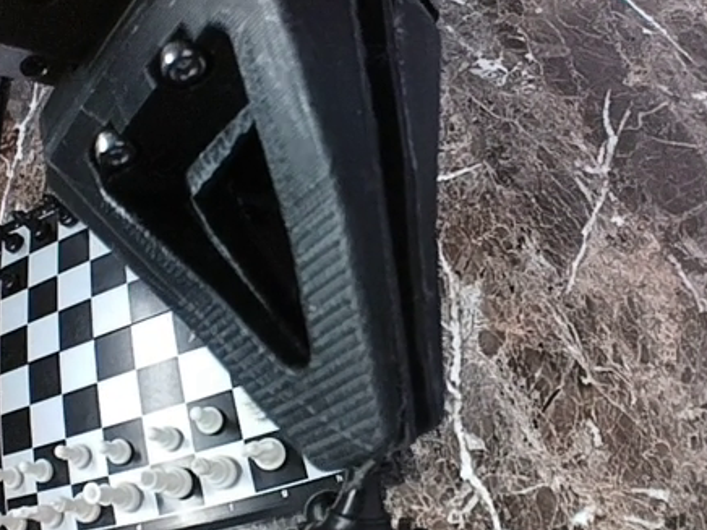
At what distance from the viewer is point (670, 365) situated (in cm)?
28.4

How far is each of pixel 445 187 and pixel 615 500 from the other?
222 mm

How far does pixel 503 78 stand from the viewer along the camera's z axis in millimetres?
397

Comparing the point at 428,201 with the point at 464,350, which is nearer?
the point at 428,201

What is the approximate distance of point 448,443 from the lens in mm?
294

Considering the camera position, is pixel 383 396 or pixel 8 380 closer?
pixel 383 396

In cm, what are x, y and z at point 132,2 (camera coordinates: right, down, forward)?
(-3.5, -4.2, 7.7)

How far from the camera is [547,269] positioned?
0.33 metres

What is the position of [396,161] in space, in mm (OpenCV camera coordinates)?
(7, -16, 86)

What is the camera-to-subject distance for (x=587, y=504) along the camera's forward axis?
0.862 ft

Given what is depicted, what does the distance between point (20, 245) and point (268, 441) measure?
279mm

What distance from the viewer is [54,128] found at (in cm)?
9.0

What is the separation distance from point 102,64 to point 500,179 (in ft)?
1.02

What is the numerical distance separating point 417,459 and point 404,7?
0.834 feet

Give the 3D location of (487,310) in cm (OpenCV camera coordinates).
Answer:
(7.9, 2.7, 32.3)

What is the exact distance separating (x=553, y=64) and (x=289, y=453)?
338mm

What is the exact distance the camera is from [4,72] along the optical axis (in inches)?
3.53

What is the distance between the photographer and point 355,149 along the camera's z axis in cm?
7.0

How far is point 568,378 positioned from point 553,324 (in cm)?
3.3

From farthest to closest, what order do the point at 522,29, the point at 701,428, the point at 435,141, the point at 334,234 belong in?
the point at 522,29 → the point at 701,428 → the point at 435,141 → the point at 334,234

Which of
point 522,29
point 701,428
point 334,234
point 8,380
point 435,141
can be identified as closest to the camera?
point 334,234

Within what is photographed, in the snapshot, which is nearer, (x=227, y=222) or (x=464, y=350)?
(x=227, y=222)

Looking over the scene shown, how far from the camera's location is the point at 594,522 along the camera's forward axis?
0.844 ft
